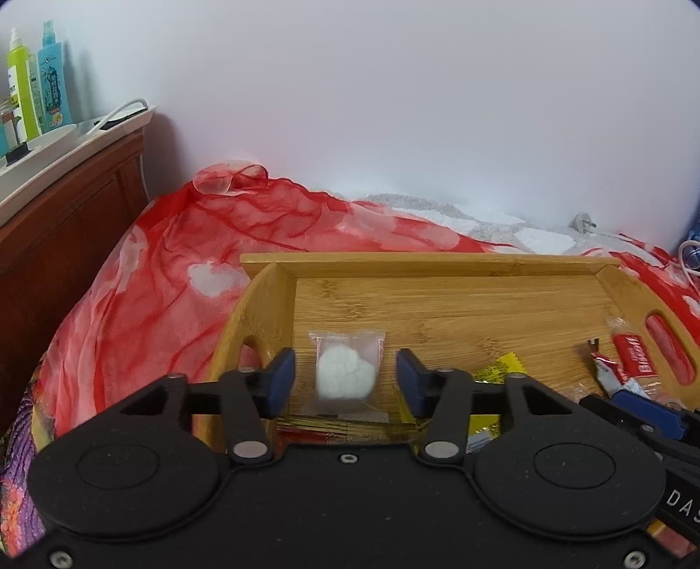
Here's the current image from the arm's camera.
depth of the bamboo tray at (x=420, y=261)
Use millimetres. ~248 mm
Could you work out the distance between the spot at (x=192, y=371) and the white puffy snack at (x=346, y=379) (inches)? ~3.9 in
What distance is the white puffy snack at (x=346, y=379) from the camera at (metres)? ~0.163 m
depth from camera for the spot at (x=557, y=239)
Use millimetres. ~346 mm
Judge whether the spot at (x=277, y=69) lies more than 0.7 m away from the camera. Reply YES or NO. NO
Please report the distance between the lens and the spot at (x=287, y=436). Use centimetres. ~13.3 cm
